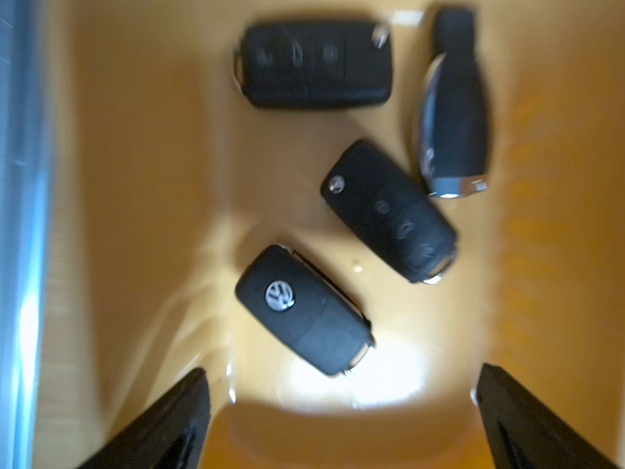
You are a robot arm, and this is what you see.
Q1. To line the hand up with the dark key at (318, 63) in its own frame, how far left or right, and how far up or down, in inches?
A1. It's 0.4 in to the left and 3.6 in up.

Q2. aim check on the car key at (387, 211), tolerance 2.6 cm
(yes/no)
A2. no

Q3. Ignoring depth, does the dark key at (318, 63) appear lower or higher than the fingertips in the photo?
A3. In the photo, the dark key at (318, 63) appears higher than the fingertips.

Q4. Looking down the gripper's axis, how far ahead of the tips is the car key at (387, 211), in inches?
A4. 2.1 in along the approach axis.

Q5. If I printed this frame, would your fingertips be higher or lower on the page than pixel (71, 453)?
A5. The fingertips are higher in the frame.

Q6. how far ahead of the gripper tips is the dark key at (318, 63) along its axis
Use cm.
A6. 7.7 cm or so.

